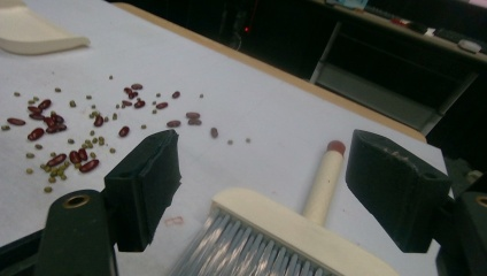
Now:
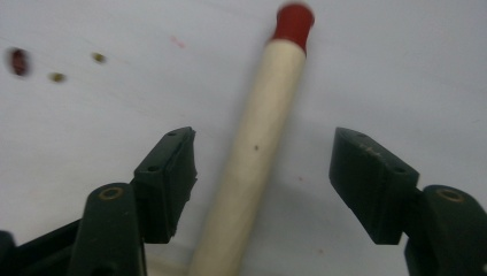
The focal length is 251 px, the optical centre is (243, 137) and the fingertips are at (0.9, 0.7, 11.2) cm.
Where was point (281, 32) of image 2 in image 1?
[332, 148]
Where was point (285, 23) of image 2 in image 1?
[334, 146]
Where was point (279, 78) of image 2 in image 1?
[334, 163]
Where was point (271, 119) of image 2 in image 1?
[331, 175]
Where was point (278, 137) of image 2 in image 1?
[335, 181]
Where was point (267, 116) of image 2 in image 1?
[329, 174]
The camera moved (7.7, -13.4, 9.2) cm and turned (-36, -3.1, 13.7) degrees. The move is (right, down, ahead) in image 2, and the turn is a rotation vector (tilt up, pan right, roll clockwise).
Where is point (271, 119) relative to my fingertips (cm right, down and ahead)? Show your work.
Same point in image 1: (331, 175)
Lens distortion: small
Without the rotation = (331, 175) rotated by (36, 3.1, -13.7) degrees = (347, -22)
Shift in y = -22 − 119 = -141 px
Pixels from centre = -22 − 137 = -159 px
Depth = (focal length × move down − pixels from centre × move ahead) / shift = (251 × (-13.4) − (-159) × 9.2) / (-141) = (-3363.4 − (-1462.8)) / (-141) = -1900.6 / (-141) = 13.5 cm
Right of the camera = (x − centre x) × depth / focal length = (271 − 243) × 13.5 / 251 = 1.5 cm
Down from the camera = (y − centre y) × depth / focal length = (119 − 137) × 13.5 / 251 = -1.0 cm
From the fingertips = (right, down, depth) − fingertips = (1.5, -1.0, 13.5) − (0.9, 0.7, 11.2) = (0.6, -1.7, 2.3) cm
Is that point where the fingertips would close? no
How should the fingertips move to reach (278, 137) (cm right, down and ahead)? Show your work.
Same point in image 1: (335, 181)
Lens distortion: small
Without the rotation = (335, 181) rotated by (36, 3.1, -13.7) degrees = (352, -16)
Shift in y = -16 − 137 = -153 px
Pixels from centre = -16 − 137 = -153 px
Depth = (focal length × move down − pixels from centre × move ahead) / shift = (251 × (-13.4) − (-153) × 9.2) / (-153) = (-3363.4 − (-1407.6)) / (-153) = -1955.8 / (-153) = 12.8 cm
Right of the camera = (x − centre x) × depth / focal length = (278 − 243) × 12.8 / 251 = 1.8 cm
Down from the camera = (y − centre y) × depth / focal length = (137 − 137) × 12.8 / 251 = 0.0 cm
From the fingertips = (right, down, depth) − fingertips = (1.8, 0.0, 12.8) − (0.9, 0.7, 11.2) = (0.9, -0.7, 1.6) cm
Is that point where the fingertips would close? no
